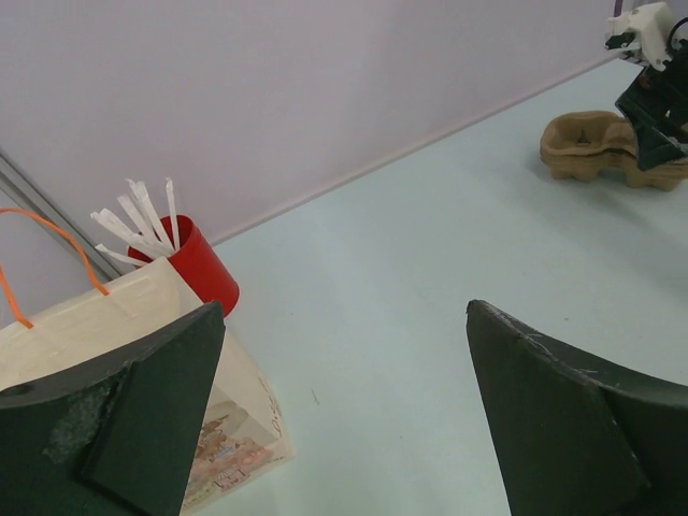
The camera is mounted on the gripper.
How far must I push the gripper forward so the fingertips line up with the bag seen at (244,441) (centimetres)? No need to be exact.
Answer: It's 5 centimetres.
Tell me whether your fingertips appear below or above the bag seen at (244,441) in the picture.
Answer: In the picture, the fingertips are above the bag seen at (244,441).
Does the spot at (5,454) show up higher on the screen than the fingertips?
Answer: No.
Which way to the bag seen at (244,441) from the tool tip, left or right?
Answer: left
